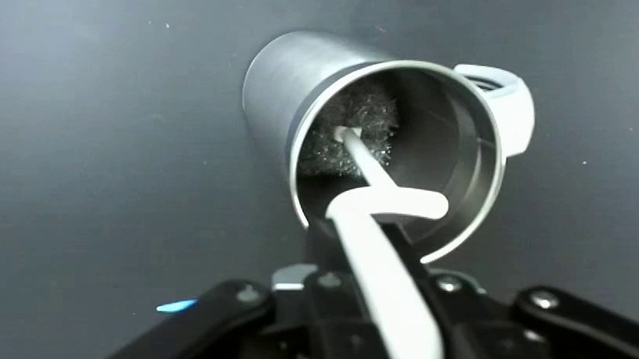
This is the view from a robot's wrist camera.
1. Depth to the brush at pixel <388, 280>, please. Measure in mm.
Approx. 133 mm.
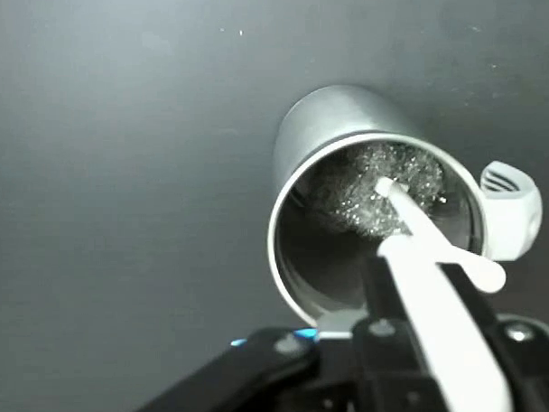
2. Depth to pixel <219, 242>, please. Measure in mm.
Approx. 492 mm.
